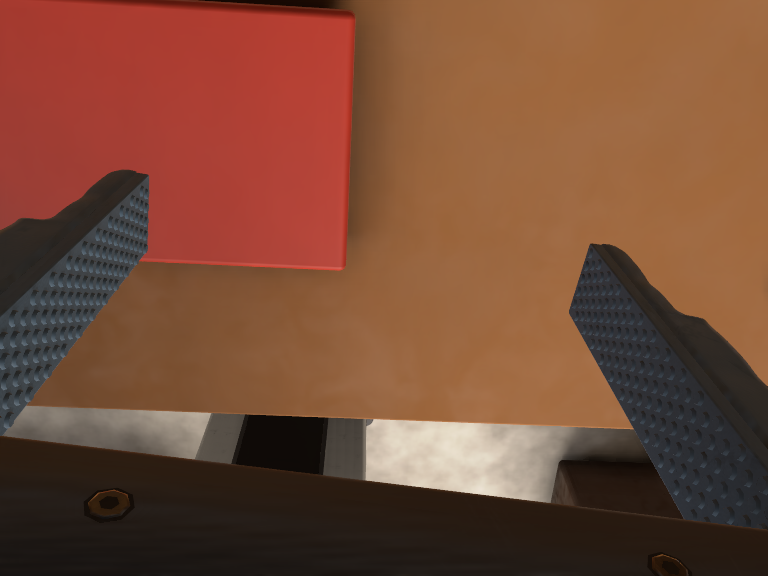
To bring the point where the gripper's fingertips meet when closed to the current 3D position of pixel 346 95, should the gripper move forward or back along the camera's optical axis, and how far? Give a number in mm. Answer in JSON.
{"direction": "forward", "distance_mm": 73}

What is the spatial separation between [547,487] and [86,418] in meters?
0.913

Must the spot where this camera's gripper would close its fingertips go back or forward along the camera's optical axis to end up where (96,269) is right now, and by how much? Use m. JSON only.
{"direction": "back", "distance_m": 0.045}

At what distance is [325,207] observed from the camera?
0.988 feet

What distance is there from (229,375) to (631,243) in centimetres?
21.1

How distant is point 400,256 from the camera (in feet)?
1.099

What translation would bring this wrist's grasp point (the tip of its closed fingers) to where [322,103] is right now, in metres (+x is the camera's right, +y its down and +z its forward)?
(-0.020, -0.062, 0.074)

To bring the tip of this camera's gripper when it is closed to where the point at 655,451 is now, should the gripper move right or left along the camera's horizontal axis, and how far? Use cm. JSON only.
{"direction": "right", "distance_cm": 6.3}

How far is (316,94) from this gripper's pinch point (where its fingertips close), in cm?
10.0

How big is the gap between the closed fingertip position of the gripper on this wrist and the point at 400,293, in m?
0.137

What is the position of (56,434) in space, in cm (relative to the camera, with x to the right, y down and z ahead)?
(-62.8, 28.1, 133.9)

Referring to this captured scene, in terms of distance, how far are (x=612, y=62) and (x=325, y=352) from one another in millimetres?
191

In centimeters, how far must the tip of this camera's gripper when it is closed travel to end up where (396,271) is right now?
13.1

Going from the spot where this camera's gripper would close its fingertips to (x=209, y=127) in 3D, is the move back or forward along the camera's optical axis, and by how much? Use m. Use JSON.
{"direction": "forward", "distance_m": 0.077}

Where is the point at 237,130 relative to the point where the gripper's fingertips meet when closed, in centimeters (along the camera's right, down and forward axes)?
(-5.6, -5.2, 7.8)

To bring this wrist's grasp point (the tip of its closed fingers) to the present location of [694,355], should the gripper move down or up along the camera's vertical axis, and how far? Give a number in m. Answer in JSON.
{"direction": "down", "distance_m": 0.027}

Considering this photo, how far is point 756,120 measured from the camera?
31.1cm

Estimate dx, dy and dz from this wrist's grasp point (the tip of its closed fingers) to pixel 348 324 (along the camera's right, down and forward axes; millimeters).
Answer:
(-13, 31, 142)

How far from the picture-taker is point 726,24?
0.294 meters

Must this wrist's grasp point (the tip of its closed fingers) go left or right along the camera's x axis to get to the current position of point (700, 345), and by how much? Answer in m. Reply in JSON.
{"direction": "right", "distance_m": 0.073}
